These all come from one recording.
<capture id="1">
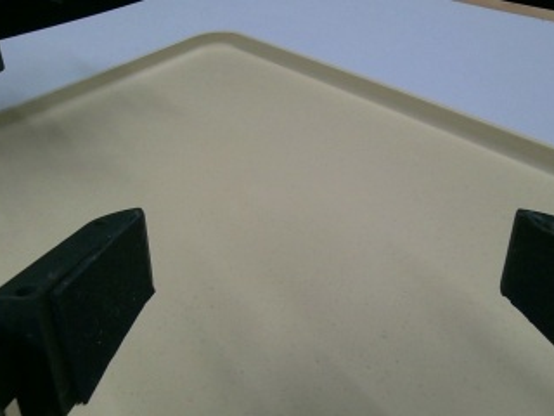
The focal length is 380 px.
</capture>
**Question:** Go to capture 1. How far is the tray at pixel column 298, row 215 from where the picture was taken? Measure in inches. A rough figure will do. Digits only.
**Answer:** 8

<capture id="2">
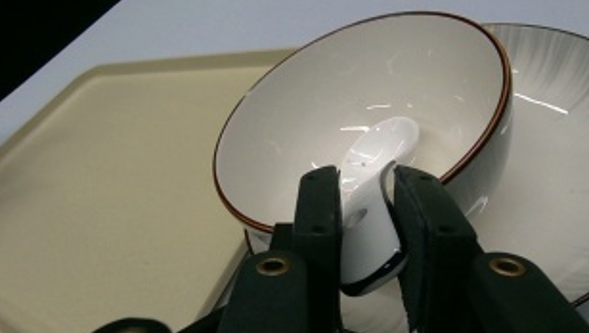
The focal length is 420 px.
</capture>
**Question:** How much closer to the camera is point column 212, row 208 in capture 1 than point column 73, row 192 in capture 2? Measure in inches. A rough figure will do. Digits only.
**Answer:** 6

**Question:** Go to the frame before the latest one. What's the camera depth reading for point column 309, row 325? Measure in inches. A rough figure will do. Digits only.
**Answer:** 6

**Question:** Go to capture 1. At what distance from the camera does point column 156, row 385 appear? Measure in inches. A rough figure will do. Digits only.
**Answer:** 6

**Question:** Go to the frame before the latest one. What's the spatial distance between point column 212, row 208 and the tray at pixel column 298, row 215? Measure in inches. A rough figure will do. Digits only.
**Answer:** 2

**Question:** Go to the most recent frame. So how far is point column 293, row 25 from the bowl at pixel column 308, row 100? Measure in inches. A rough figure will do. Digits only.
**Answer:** 9

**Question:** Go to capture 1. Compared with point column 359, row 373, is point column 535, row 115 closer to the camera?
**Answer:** No

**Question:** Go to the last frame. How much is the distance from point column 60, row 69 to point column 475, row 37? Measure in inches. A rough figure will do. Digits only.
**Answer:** 24

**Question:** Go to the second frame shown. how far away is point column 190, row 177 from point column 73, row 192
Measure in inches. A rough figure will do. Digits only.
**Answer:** 5

